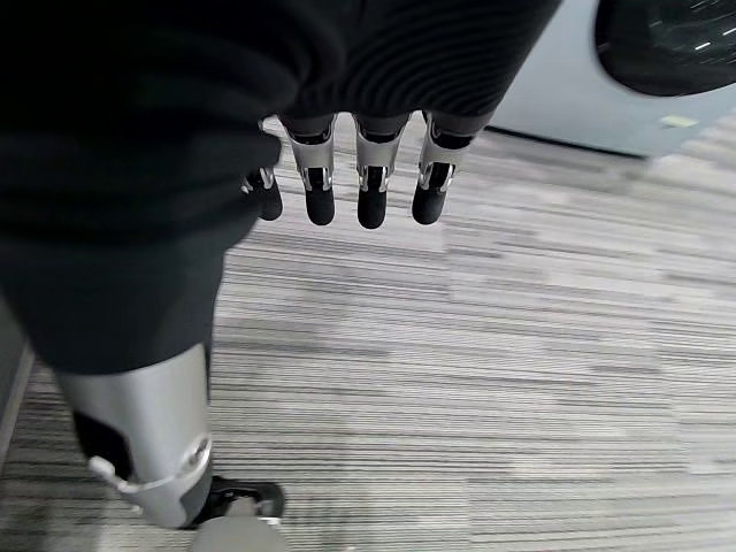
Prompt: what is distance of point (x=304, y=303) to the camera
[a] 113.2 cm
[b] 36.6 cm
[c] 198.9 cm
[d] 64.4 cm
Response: d

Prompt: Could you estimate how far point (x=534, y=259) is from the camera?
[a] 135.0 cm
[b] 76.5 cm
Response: b

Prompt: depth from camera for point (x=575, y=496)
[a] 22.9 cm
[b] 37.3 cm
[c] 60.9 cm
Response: c

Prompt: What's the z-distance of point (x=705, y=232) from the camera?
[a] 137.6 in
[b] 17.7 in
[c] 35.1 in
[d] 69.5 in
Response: c

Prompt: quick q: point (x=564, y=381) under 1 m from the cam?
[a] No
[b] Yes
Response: b

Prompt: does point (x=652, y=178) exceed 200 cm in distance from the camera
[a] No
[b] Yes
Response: a

